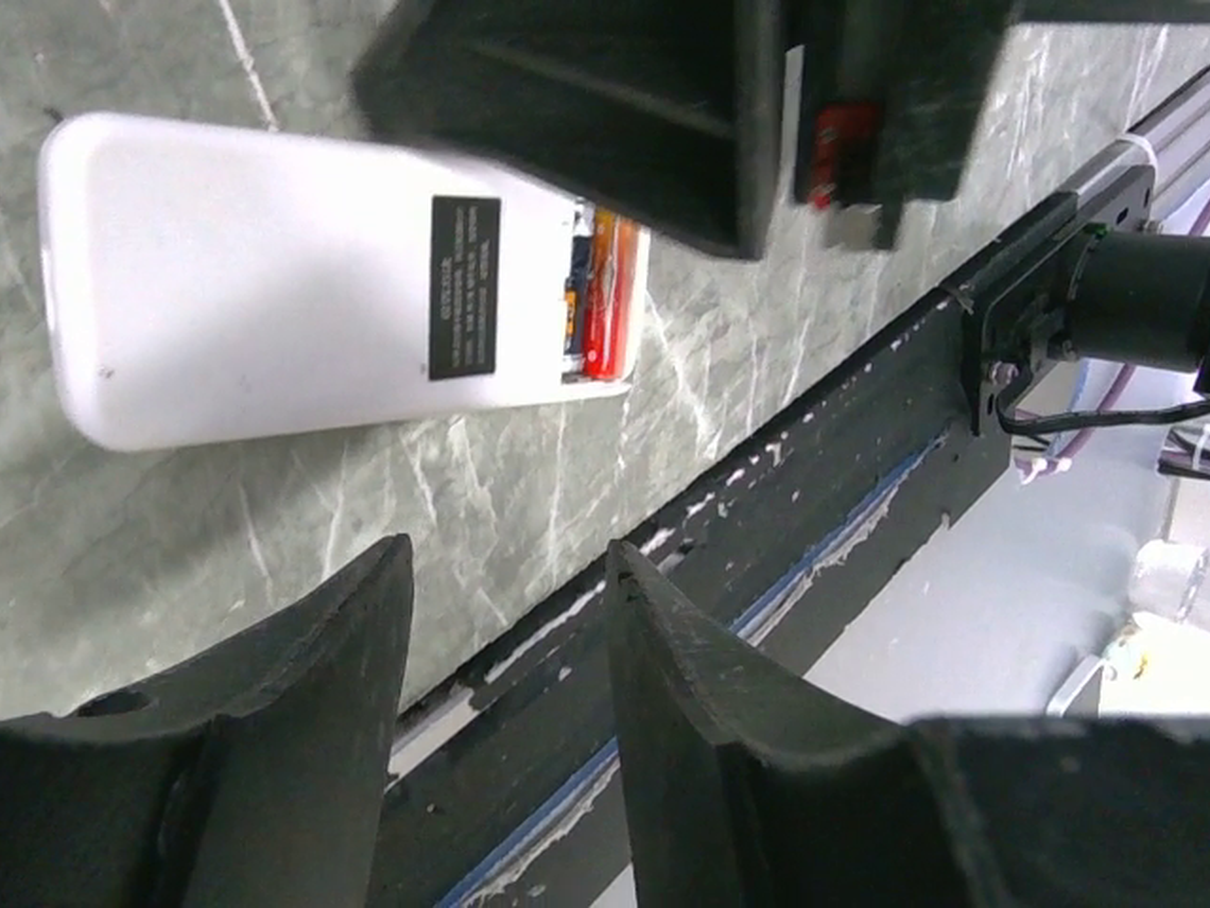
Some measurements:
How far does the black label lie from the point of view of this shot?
0.163m
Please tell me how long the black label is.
0.036m
